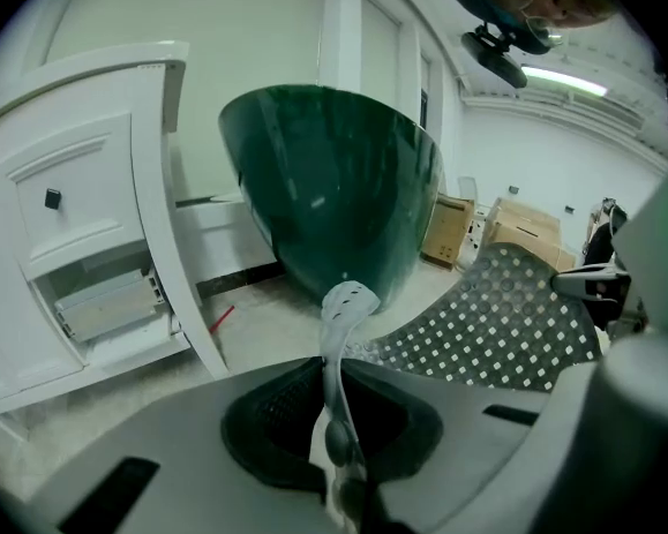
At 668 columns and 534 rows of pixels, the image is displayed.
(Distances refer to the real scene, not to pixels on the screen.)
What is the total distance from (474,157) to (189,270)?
424.2 cm

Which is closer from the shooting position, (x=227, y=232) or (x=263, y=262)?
(x=227, y=232)

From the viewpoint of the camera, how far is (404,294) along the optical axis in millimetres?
907

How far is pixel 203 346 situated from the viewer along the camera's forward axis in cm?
37.6

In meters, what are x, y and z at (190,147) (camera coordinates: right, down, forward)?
(-0.647, -0.558, 0.570)

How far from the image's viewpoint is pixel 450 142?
6.750ft

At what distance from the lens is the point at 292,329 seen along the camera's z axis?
647 mm

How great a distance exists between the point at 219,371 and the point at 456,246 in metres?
1.597

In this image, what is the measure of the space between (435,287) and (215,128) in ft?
4.834

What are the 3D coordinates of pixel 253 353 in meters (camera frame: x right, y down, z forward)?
(-0.275, 0.296, 0.526)

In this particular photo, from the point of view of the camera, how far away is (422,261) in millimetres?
1371

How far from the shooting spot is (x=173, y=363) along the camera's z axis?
0.421m

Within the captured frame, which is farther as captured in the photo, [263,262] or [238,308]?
[263,262]

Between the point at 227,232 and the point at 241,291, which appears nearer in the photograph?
the point at 227,232

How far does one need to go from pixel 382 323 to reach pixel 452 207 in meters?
1.061

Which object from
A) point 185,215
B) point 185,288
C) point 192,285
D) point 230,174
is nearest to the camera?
point 185,288

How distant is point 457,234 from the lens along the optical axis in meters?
1.178

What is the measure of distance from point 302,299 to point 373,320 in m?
0.344

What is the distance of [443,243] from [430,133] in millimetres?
1838

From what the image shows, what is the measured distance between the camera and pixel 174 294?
0.294 meters

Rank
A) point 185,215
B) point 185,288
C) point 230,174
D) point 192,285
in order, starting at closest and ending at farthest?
1. point 185,288
2. point 185,215
3. point 192,285
4. point 230,174

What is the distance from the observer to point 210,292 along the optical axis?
2.556ft

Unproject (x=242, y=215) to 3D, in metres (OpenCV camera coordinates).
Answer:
(-0.437, -0.253, 0.767)
